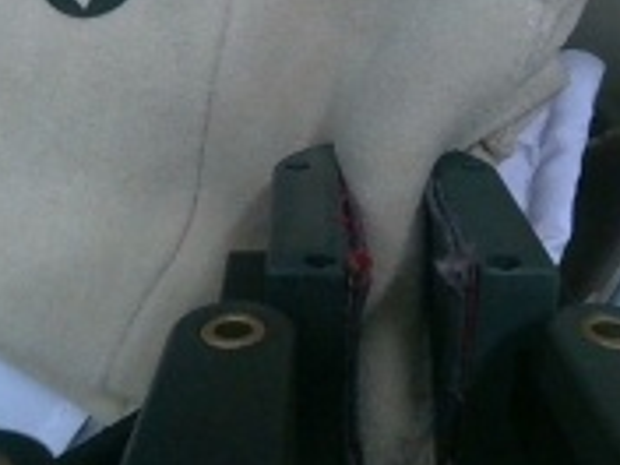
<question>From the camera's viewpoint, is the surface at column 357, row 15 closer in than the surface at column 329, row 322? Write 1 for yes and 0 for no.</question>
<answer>0</answer>
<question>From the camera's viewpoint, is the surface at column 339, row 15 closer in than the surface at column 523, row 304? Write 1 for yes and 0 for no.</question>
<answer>0</answer>
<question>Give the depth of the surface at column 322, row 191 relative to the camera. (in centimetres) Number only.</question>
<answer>9.2</answer>
